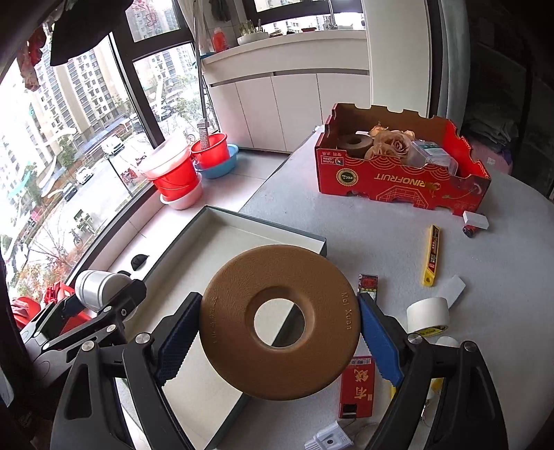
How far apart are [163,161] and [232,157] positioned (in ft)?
1.746

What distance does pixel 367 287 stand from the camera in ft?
0.728

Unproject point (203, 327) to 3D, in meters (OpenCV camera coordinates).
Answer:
(-0.037, 0.044, 0.093)

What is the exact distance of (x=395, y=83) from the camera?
1.974ft

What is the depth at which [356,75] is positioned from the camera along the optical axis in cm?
74.7

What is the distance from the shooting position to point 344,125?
440mm

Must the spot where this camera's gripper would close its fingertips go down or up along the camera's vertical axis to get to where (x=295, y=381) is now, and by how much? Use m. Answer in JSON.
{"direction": "down", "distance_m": 0.030}

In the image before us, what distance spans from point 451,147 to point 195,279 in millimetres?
556

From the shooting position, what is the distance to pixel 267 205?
35.4cm

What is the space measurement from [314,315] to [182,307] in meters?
0.063

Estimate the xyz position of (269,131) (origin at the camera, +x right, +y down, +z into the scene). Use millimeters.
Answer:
(-68, -707, 1310)

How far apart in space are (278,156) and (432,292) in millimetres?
1432

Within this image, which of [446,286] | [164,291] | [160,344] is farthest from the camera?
[164,291]

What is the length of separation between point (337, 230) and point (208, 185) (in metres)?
1.316

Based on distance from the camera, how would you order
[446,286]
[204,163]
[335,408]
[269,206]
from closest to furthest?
1. [335,408]
2. [446,286]
3. [269,206]
4. [204,163]

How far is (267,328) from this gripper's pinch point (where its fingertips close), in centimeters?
11.4

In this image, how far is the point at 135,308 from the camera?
0.417 feet

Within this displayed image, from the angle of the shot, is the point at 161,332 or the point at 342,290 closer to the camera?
the point at 161,332

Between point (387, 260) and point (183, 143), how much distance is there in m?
1.241

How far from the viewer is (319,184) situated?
0.341 m

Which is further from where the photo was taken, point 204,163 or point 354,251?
point 204,163

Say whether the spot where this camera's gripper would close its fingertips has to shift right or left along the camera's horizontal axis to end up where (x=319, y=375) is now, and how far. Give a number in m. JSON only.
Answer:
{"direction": "right", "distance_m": 0.017}

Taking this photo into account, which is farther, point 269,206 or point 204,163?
point 204,163

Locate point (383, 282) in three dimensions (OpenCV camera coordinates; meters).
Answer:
(0.126, 0.055, 0.233)

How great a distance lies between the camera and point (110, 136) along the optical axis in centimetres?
95.3

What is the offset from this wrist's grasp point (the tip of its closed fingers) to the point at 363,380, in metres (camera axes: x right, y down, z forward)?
(0.079, 0.103, 0.031)

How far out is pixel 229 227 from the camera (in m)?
0.333
